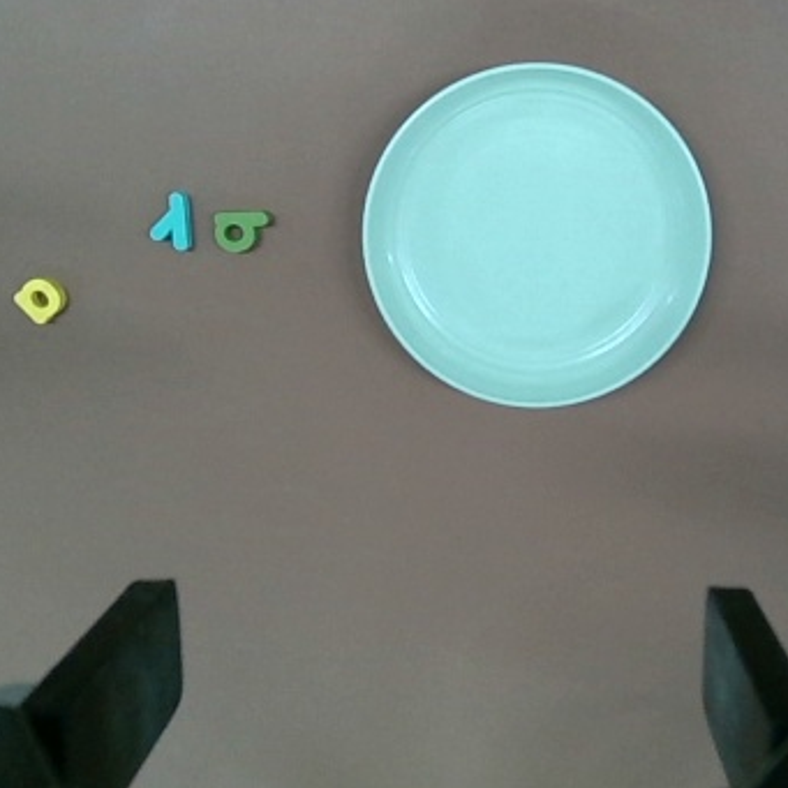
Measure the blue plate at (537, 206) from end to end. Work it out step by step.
True size ~ 19.7 cm
Opposite edges: (363, 234), (710, 234)
Size in the image = 710 - 363 = 347 px
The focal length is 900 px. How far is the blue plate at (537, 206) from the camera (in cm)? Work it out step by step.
Distance from the camera = focal length * true size / size in the image = 900 * 19.7 / 347 = 51.1 cm
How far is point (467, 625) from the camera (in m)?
0.59
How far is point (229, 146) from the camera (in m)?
0.53
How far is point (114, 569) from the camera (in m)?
0.59
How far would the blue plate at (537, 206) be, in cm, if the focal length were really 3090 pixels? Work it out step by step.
Distance from the camera = focal length * true size / size in the image = 3090 * 19.7 / 347 = 175.4 cm
